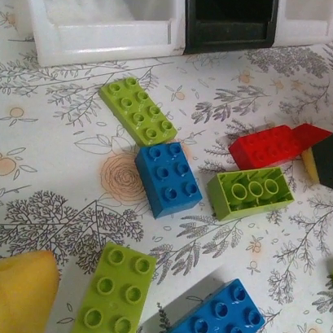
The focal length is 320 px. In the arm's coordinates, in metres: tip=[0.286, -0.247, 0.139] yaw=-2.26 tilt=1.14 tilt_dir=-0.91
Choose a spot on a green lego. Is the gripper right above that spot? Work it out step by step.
Green lego: at (112, 293)
Spot straight below the gripper: (133, 316)
Gap right in the image ≈ -0.014 m
Gap up in the image ≈ 0.011 m
Image right, in the arm's axes = (cos(yaw), sin(yaw)) = (cos(-2.26), sin(-2.26)) = (-0.636, -0.772)
Image up, in the arm's axes = (-sin(yaw), cos(yaw)) = (0.772, -0.636)
Move = gap right * image right + gap up * image up = -0.014 * (-0.636, -0.772) + 0.011 * (0.772, -0.636) = (0.017, 0.004) m
Goal = tip + move = (0.286, -0.247) + (0.017, 0.004) = (0.303, -0.243) m
Distance to move = sqrt(0.017^2 + 0.004^2) = 0.017 m
Lined up (within 0.02 m)? 0.017 < 0.02, so yes
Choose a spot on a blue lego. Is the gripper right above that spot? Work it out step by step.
Blue lego: at (213, 318)
Spot straight below the gripper: (133, 316)
Gap right in the image ≈ 0.047 m
Gap up in the image ≈ 0.001 m
Image right, in the arm's axes = (cos(yaw), sin(yaw)) = (cos(-2.26), sin(-2.26)) = (-0.636, -0.772)
Image up, in the arm's axes = (-sin(yaw), cos(yaw)) = (0.772, -0.636)
Move = gap right * image right + gap up * image up = 0.047 * (-0.636, -0.772) + 0.001 * (0.772, -0.636) = (-0.029, -0.037) m
Goal = tip + move = (0.286, -0.247) + (-0.029, -0.037) = (0.257, -0.284) m
Distance to move = sqrt((-0.029)^2 + (-0.037)^2) = 0.047 m
Lined up (within 0.02 m)? 0.047 >= 0.02, so no
